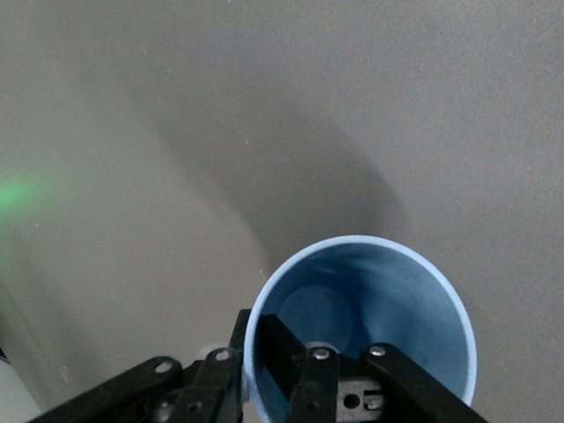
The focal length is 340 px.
Find how much deeper the cup located at (360,327) is than the spot at (493,195) in this image.
1: 96 millimeters
2: 61 millimeters
3: 39 millimeters
4: 151 millimeters
=> 3
Would you say the spot at (429,15) or the spot at (132,391) is farther from the camera?
1: the spot at (429,15)
2: the spot at (132,391)
=> 1
Assess if the spot at (59,331) is at a larger distance from the camera than the spot at (42,372).
1: Yes
2: No
=> 2
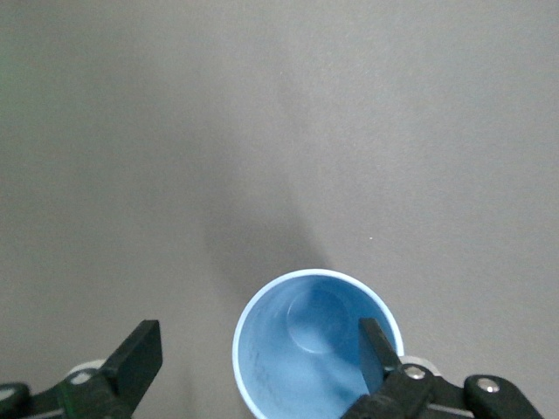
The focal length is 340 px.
Find how much deeper the spot at (96,253) is than the cup located at (317,346) in this image.
1: 19 millimeters
2: 9 millimeters
3: 38 millimeters
4: 78 millimeters
=> 3
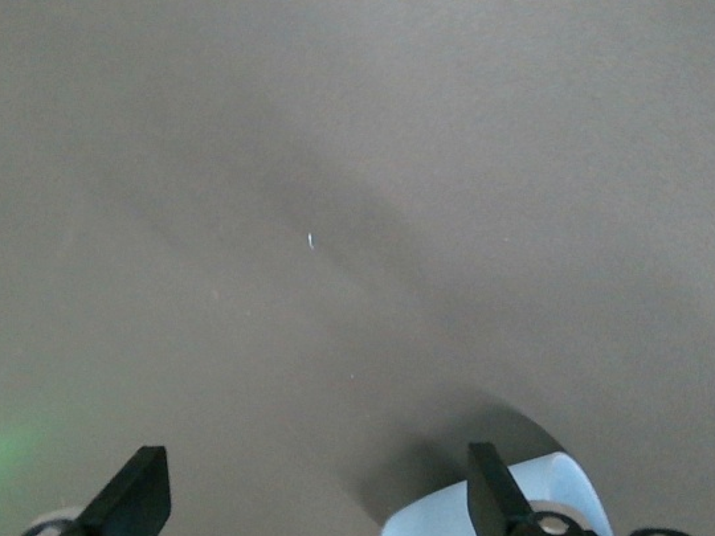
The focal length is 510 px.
Find how much deeper the spot at (184,301) is than the spot at (616,455) in this image.
1: 69 millimeters
2: 34 millimeters
=> 1
